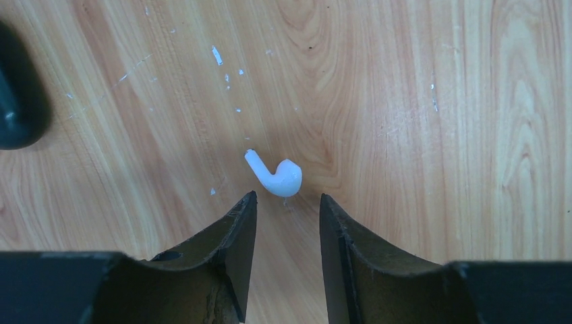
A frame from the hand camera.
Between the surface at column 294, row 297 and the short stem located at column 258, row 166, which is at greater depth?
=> the surface at column 294, row 297
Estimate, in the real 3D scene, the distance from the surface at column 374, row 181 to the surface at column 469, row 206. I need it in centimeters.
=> 5.0 centimeters
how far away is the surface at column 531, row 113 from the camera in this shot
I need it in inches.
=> 5.1 inches
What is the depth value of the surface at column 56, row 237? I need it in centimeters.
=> 18.1 centimeters
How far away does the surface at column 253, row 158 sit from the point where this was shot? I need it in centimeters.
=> 14.9 centimeters
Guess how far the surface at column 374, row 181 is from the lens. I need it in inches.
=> 5.8 inches
